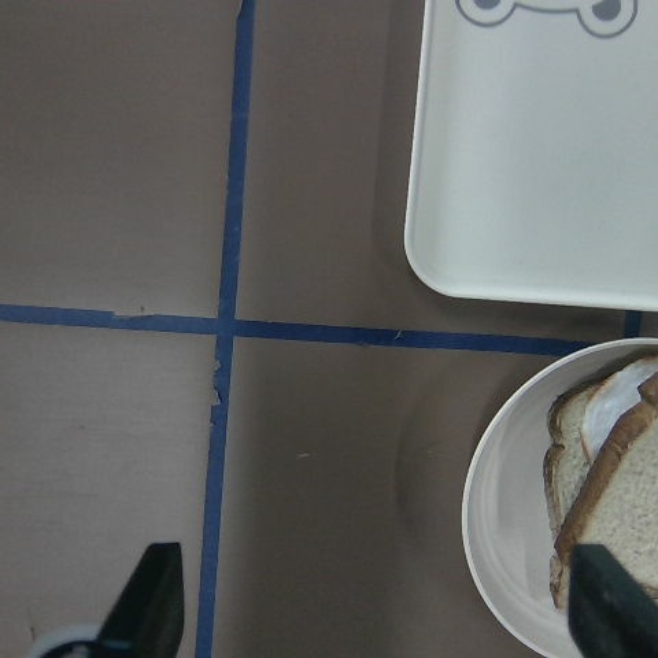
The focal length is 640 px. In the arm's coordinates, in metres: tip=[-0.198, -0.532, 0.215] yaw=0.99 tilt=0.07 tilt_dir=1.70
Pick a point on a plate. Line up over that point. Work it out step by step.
Plate: pixel (505, 509)
Where the gripper would land: (325, 404)
Error right in the picture: about 0.106 m
Error up in the picture: about -0.065 m
Picture right, in the arm's axes = (cos(yaw), sin(yaw)) = (cos(0.99), sin(0.99)) = (0.549, 0.836)
Picture up, in the arm's axes = (-sin(yaw), cos(yaw)) = (-0.836, 0.549)
Move = error right * picture right + error up * picture up = 0.106 * (0.549, 0.836) + (-0.065) * (-0.836, 0.549) = (0.113, 0.053) m
New position = tip + move = (-0.198, -0.532) + (0.113, 0.053) = (-0.085, -0.479) m
Distance to move = sqrt(0.113^2 + 0.053^2) = 0.125 m
Lined up before moving (within 0.02 m)? 0.125 >= 0.02, so no
